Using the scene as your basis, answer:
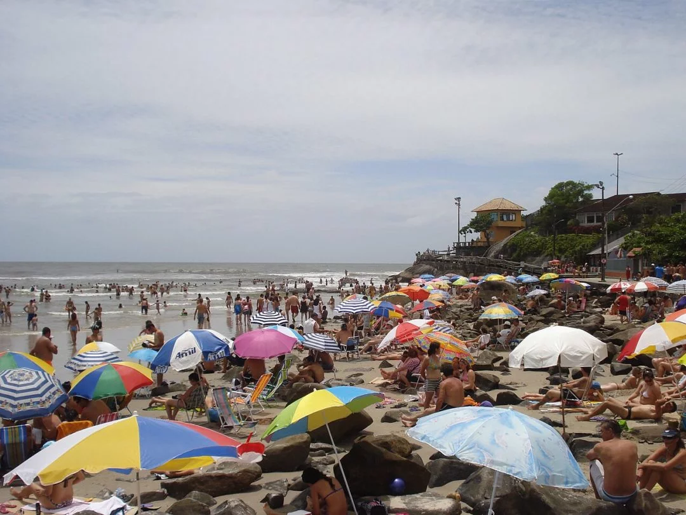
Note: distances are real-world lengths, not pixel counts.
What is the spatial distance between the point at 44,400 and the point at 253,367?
497cm

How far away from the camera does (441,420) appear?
4895 mm

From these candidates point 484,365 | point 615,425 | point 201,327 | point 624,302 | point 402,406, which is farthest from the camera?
point 201,327

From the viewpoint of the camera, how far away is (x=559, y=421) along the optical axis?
8680mm

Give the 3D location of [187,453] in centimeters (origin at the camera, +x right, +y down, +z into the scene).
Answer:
(-113, 142, 430)

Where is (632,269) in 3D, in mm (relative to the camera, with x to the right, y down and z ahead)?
(16882, 723, 34594)

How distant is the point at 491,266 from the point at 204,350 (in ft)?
127

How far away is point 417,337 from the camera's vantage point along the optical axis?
456 inches

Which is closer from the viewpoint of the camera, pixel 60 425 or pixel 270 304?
pixel 60 425

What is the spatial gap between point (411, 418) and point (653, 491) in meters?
3.76

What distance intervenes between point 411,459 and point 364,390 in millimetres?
1152

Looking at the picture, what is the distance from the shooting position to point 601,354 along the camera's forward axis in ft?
24.6

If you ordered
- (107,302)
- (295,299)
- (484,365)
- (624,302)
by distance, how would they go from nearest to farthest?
(484,365), (624,302), (295,299), (107,302)

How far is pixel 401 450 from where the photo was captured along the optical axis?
267 inches

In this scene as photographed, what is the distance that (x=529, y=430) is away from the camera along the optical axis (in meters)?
4.54

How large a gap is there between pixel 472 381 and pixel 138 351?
6.75m

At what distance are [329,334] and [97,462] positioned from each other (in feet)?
57.0

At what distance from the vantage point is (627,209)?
50062 mm

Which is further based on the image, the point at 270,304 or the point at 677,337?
the point at 270,304

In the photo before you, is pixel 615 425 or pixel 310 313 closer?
pixel 615 425

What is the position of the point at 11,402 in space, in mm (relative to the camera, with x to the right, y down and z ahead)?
(-4066, 1782, 7277)

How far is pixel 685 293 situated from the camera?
20562mm

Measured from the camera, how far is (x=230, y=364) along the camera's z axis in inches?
609
